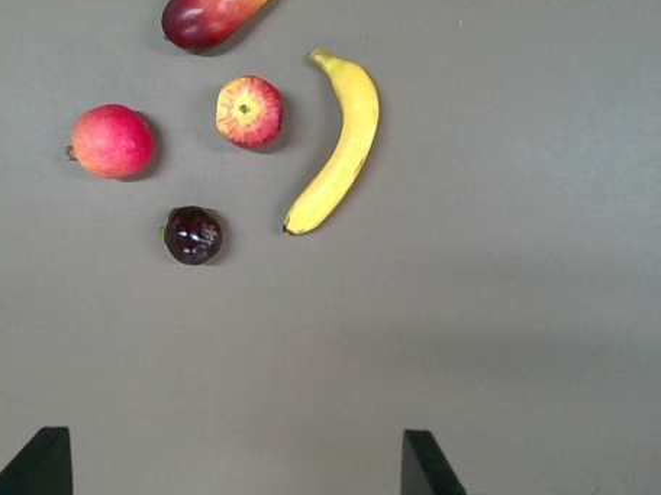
Suppose the camera were aimed squarely at the red fruit seen at <248, 110>. Which way, right or left, should it pan to center the banana?
Answer: right
Moving a pointer rightward across the image, is the banana reached after the dark fruit seen at <190, 233>?
Answer: yes
Scanning the photo from top to bottom, do you reach the bigger all-red fruit seen at <110, 139> after the dark fruit seen at <190, 233>?
Answer: no
If the goal is to get the bigger all-red fruit seen at <110, 139> farther from the photo's vertical midline, should I tap its right or left side?
Answer: right
Would a gripper entering from the right border of the photo reach the bigger all-red fruit seen at <110, 139> sooner than one entering from the left border?
Answer: no
With y measured upward from the image's bottom edge, which of the bigger all-red fruit seen at <110, 139> or the dark fruit seen at <190, 233> comes first when sorting by y ascending?
Answer: the dark fruit
